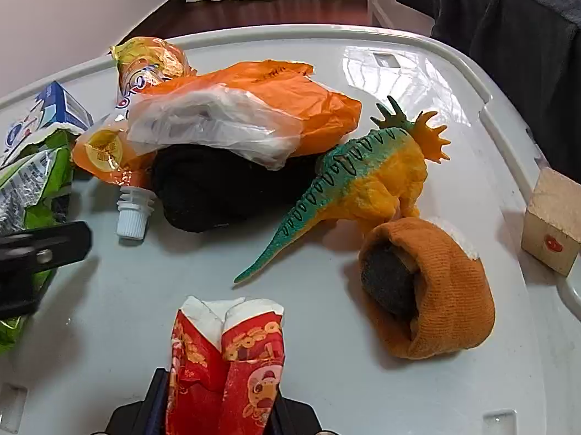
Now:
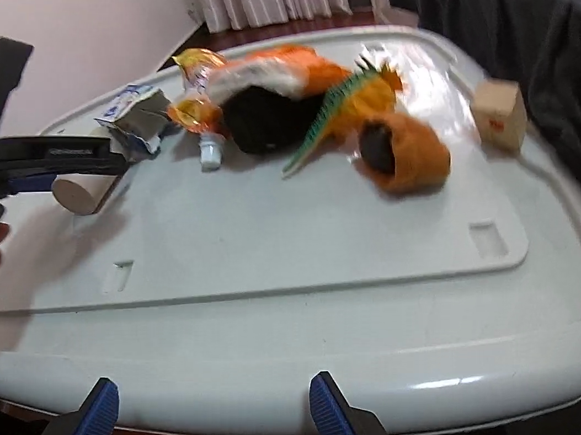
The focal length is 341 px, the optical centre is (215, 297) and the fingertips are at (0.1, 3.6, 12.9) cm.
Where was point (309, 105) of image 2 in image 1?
[291, 167]
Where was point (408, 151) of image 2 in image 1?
[442, 321]
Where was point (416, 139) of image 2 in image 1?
[459, 302]
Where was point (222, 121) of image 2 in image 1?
[152, 174]
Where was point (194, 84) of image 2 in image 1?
[125, 99]
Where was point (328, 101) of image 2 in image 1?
[324, 177]
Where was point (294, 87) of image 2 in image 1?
[273, 151]
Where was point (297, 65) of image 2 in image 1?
[282, 108]
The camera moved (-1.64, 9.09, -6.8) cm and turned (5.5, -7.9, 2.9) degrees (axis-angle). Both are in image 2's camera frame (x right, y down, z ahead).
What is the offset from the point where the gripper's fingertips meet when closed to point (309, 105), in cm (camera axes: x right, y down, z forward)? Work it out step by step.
In image 1: (291, 167)
Lens distortion: too large to triangulate
Depth by eye ≈ 20.3 cm
Right of the camera ≈ 6.5 cm
Down from the camera ≈ -13.4 cm
From the fingertips = (right, down, depth) - fingertips = (6.5, -13.4, 20.3) - (0.1, 3.6, 12.9) = (6.4, -17.0, 7.4) cm
If I closed now, would that point be between the fingertips? no
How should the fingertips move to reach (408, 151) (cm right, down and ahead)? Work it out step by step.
In image 1: (442, 321)
Lens distortion: too large to triangulate
Depth by eye ≈ 15.0 cm
Right of the camera ≈ 10.4 cm
Down from the camera ≈ -7.9 cm
From the fingertips = (right, down, depth) - fingertips = (10.4, -7.9, 15.0) - (0.1, 3.6, 12.9) = (10.3, -11.5, 2.1) cm
If I closed now, would that point be between the fingertips? no
